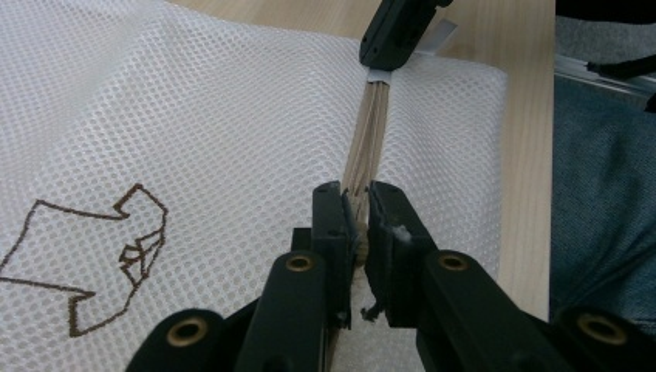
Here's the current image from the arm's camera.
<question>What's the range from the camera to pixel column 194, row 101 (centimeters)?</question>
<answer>18.2 cm.</answer>
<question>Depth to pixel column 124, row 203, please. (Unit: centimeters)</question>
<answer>15.2 cm.</answer>
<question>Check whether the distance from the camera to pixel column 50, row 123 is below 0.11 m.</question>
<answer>Nope.</answer>
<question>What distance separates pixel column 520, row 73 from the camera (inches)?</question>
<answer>8.0 in.</answer>
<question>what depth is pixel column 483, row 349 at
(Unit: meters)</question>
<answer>0.049 m.</answer>
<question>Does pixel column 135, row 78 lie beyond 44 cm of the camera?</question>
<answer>Nope.</answer>
